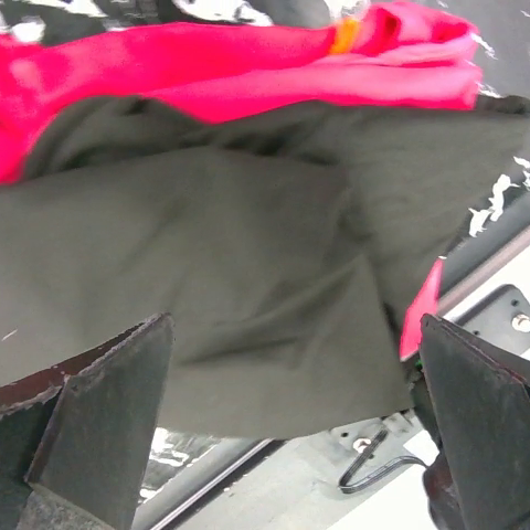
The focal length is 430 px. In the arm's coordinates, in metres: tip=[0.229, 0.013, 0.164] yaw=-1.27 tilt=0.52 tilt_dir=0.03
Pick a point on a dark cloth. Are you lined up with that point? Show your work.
Dark cloth: at (268, 229)
Spot straight below the gripper: (279, 273)
Offset right in the image ≈ -0.004 m
Offset up in the image ≈ 0.021 m
Image right, in the arm's axes = (cos(yaw), sin(yaw)) = (cos(-1.27), sin(-1.27)) = (0.296, -0.955)
Image up, in the arm's axes = (-sin(yaw), cos(yaw)) = (0.955, 0.296)
Move = offset right × image right + offset up × image up = -0.004 × (0.296, -0.955) + 0.021 × (0.955, 0.296) = (0.019, 0.010) m
Goal = tip + move = (0.229, 0.013) + (0.019, 0.010) = (0.248, 0.023) m
Distance to move = √(0.019² + 0.010²) = 0.021 m
Lined up (within 0.02 m)? 0.021 ≥ 0.02, so no
